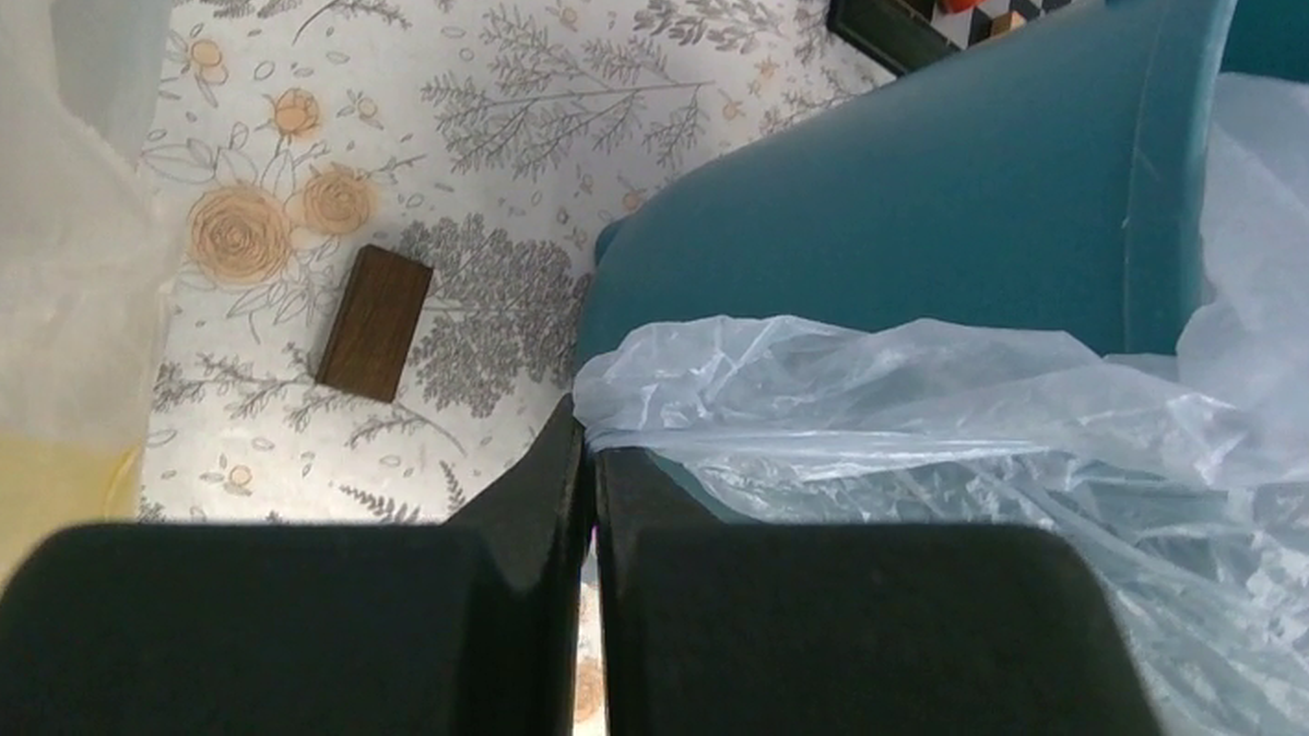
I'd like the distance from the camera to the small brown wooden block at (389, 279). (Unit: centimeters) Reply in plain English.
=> From the viewpoint of this photo, the small brown wooden block at (389, 279) is 32.4 centimeters away.
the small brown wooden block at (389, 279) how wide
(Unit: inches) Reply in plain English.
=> Side to side, the width of the small brown wooden block at (389, 279) is about 1.2 inches.
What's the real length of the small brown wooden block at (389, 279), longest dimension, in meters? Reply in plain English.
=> A ruler laid along the small brown wooden block at (389, 279) would read about 0.058 meters.
